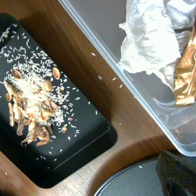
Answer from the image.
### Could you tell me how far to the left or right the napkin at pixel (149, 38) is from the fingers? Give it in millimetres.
100 right

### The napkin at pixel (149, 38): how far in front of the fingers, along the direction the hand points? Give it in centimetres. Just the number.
17.2

